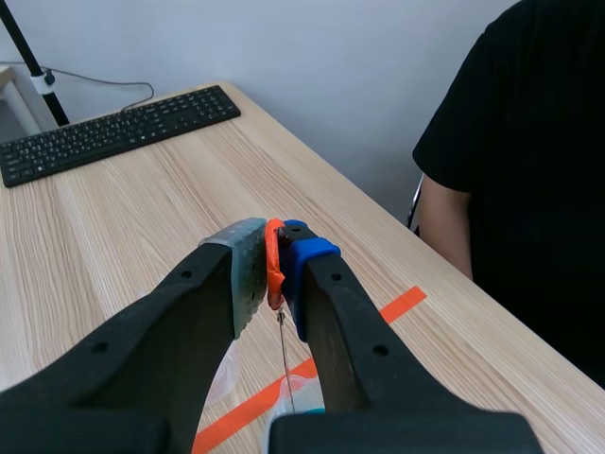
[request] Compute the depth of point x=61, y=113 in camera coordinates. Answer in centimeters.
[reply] It's 74.6 centimeters away.
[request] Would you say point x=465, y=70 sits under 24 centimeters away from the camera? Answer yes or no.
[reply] No.
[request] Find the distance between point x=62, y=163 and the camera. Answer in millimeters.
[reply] Looks like 615 millimeters.
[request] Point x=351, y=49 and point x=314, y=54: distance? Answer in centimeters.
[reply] Somewhere around 7.8 centimeters.
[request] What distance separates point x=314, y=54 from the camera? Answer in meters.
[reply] Roughly 0.777 meters from the viewpoint.
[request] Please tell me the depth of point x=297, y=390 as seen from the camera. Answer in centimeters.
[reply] 38.2 centimeters or so.
